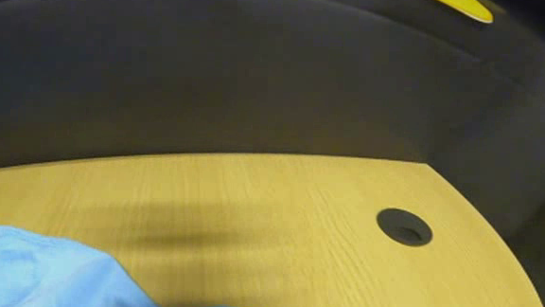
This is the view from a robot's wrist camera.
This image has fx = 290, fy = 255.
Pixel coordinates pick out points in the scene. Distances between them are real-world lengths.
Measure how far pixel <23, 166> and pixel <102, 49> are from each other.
207 millimeters
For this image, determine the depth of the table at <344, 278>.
184 millimeters
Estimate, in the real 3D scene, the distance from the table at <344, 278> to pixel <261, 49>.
219 millimeters
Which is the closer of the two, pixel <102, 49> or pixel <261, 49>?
pixel <102, 49>
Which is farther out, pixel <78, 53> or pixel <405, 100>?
pixel <405, 100>
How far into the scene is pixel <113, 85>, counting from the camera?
228 millimeters
